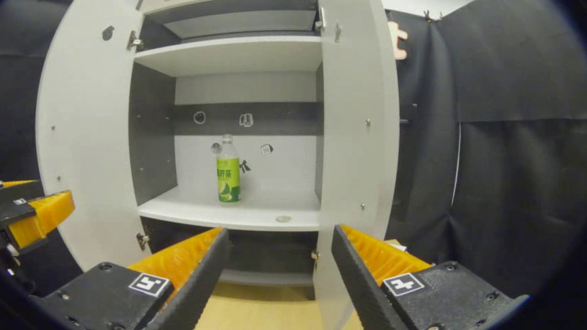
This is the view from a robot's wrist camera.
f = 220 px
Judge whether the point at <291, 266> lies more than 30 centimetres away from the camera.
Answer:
yes
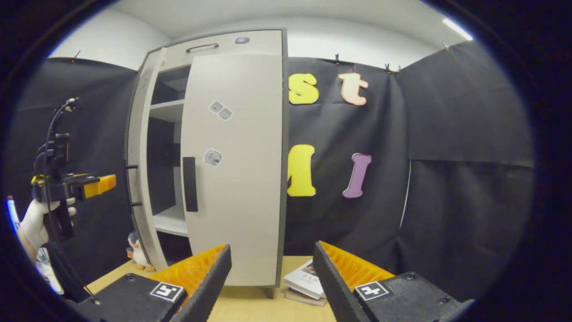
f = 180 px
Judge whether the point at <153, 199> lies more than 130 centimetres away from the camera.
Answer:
no
